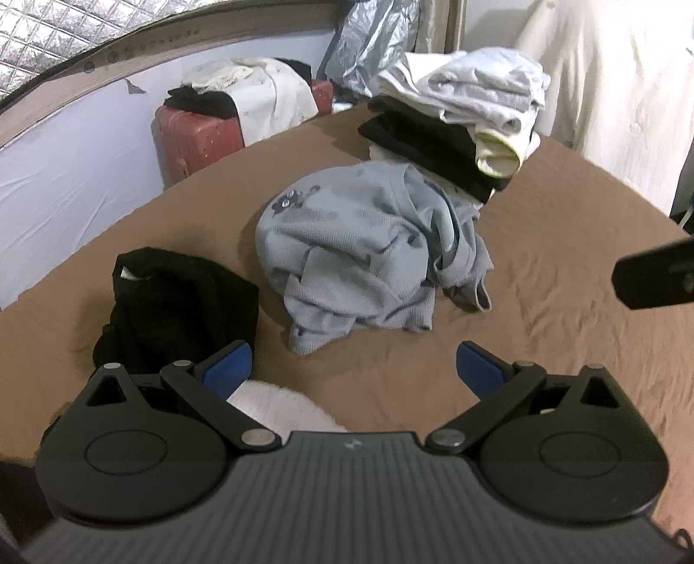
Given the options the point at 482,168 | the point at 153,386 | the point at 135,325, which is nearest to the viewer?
the point at 153,386

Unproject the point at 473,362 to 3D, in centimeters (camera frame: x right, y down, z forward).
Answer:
(5.3, 3.3, 12.9)

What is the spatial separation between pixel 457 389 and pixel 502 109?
40.2 cm

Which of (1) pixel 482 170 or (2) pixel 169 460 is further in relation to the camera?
(1) pixel 482 170

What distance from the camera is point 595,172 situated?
0.66m

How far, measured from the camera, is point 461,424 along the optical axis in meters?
0.07

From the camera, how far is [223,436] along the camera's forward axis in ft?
0.20

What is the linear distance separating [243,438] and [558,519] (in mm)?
63

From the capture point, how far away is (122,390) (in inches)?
2.75

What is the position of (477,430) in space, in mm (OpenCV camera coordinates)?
(29, 32, 63)

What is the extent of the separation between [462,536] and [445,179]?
0.53 metres

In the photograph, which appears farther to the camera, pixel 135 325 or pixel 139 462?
pixel 135 325

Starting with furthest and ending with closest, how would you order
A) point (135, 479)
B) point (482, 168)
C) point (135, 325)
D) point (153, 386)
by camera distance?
point (482, 168), point (135, 325), point (153, 386), point (135, 479)

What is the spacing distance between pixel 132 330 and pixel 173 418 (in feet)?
0.97

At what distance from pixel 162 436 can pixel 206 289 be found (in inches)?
11.06

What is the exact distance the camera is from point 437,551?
0.112 ft

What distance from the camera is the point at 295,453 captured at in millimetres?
57

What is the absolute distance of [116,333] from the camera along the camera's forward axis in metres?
0.29

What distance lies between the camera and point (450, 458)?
5.4 centimetres

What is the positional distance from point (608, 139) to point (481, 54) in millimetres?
831

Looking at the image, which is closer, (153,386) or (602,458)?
(602,458)

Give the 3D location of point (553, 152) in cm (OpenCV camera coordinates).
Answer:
(52.5, -34.3, 66.1)

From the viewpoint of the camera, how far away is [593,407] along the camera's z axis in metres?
0.06
